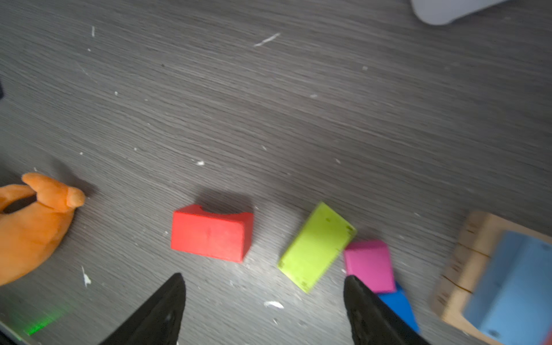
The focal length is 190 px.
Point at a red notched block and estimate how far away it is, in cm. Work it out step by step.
Position in the image: (210, 235)
Edge pixels: (207, 256), (214, 213)
Span in pixels = √((214 - 207)² + (256 - 213)²) = 44 px
True span ≈ 3.1 cm
Distance from the camera = focal length × true span / span in pixels = 190 × 3.1 / 44 = 13.4 cm
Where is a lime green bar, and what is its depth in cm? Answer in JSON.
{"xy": [316, 246], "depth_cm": 14.3}
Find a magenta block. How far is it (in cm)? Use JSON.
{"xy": [368, 262], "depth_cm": 13.5}
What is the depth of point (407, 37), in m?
0.14
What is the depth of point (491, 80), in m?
0.13
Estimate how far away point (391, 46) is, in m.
0.14
